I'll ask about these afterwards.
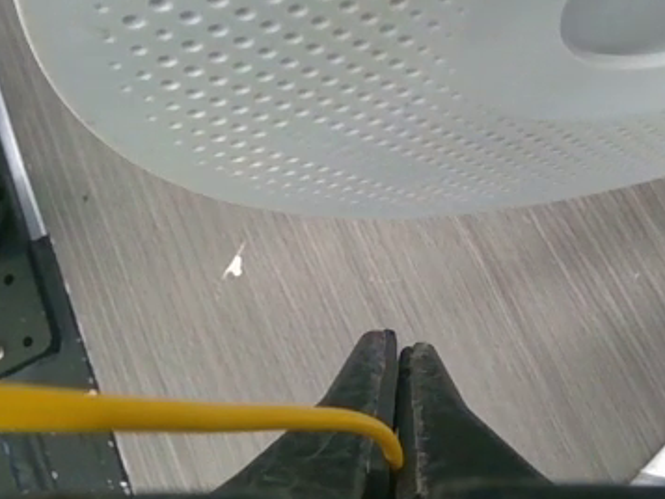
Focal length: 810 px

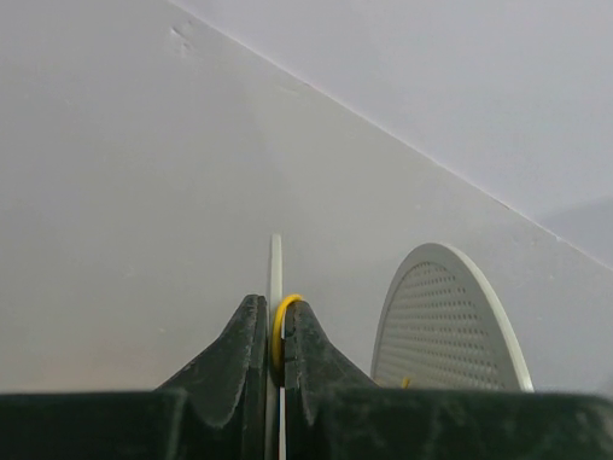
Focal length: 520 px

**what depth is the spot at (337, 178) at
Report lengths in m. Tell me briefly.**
Around 0.623 m.

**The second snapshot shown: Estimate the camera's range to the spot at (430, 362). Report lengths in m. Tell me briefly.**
Approximately 0.181 m.

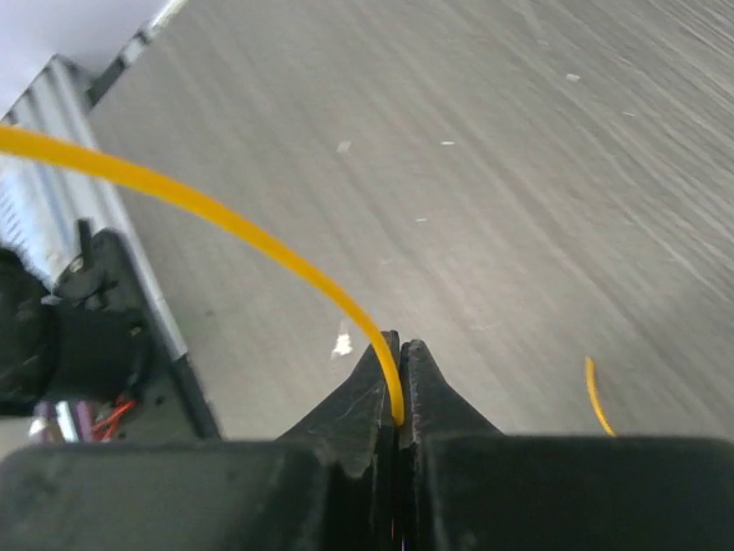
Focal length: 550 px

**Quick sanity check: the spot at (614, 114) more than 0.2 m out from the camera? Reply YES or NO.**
YES.

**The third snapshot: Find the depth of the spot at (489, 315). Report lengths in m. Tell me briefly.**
0.275 m.

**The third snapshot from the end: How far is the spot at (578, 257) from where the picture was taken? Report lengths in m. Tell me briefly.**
Close to 0.410 m.

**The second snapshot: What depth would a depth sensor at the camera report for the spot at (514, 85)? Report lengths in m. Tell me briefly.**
It's roughly 0.623 m from the lens.

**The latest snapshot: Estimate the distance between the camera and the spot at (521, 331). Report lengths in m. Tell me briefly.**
Somewhere near 0.265 m.

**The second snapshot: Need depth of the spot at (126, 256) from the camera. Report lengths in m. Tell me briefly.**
It's roughly 0.606 m from the lens.

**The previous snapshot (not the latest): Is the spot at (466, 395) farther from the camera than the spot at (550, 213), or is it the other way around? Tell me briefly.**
The spot at (550, 213), I'd say.

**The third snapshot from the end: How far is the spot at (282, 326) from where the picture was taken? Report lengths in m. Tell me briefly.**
Roughly 0.448 m from the viewpoint.

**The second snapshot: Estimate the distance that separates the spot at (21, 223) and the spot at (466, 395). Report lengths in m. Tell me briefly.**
They're about 0.627 m apart.

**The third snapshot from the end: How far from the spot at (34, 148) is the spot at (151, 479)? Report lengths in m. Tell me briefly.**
~0.218 m

